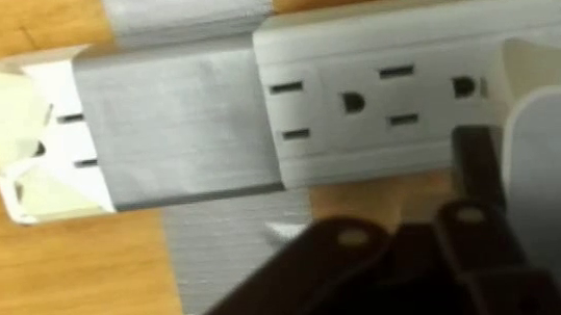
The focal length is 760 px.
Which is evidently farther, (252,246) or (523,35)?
(252,246)

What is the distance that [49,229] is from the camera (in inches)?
9.94

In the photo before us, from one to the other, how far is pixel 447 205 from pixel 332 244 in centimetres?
2.3

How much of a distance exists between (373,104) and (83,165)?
0.08m

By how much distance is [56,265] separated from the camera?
0.26 meters

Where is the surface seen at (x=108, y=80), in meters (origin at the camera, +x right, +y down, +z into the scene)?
(-0.042, -0.020, 0.205)

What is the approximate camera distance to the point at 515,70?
15.1cm

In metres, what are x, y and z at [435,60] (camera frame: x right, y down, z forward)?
(0.038, -0.024, 0.185)

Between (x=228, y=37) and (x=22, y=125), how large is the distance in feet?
0.19

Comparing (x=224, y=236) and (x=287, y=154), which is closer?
(x=287, y=154)

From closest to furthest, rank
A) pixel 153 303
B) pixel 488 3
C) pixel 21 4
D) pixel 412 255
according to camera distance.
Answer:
pixel 412 255 → pixel 488 3 → pixel 21 4 → pixel 153 303

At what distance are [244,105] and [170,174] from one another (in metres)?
0.03

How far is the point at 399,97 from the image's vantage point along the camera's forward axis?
0.19 m

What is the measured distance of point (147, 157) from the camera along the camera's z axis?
0.688 ft

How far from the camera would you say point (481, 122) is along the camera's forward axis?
0.19m

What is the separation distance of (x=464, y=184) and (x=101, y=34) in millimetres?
129

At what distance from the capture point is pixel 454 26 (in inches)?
7.14

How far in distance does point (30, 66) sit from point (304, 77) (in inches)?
2.74

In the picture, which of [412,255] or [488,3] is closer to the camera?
[412,255]

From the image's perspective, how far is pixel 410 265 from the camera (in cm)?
11.9

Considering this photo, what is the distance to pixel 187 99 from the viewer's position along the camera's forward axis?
202mm

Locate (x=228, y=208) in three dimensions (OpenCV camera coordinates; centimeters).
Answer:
(-1.5, 1.5, 23.7)

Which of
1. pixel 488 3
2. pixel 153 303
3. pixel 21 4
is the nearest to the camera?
pixel 488 3
